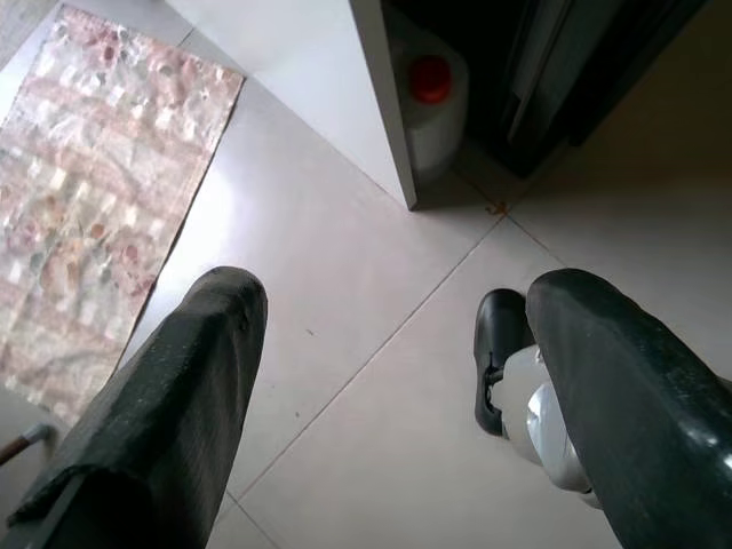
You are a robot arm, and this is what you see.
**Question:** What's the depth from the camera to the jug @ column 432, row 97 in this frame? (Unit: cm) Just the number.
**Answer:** 45.2

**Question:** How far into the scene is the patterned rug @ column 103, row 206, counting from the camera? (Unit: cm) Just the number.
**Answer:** 76.3

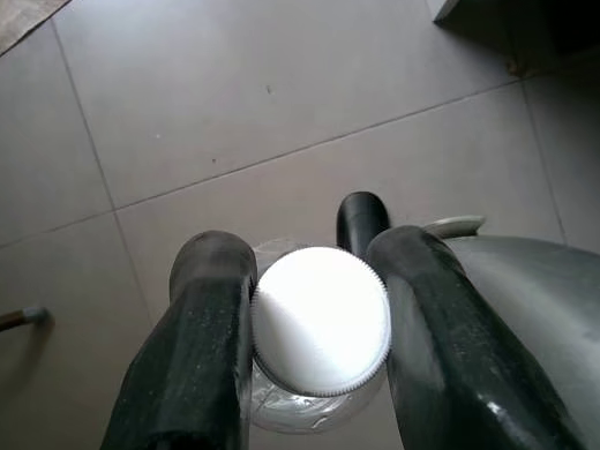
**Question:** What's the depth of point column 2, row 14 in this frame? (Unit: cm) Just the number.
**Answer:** 66.3

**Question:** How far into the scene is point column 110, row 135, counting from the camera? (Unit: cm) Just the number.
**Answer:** 66.9

